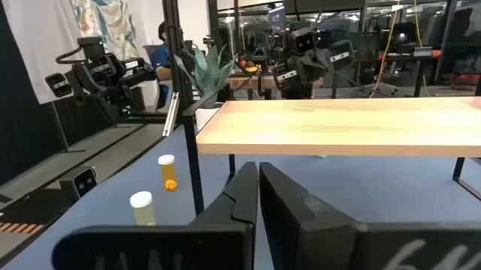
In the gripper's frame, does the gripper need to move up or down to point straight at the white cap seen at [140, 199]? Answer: down
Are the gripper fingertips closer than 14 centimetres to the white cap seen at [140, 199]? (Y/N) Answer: N
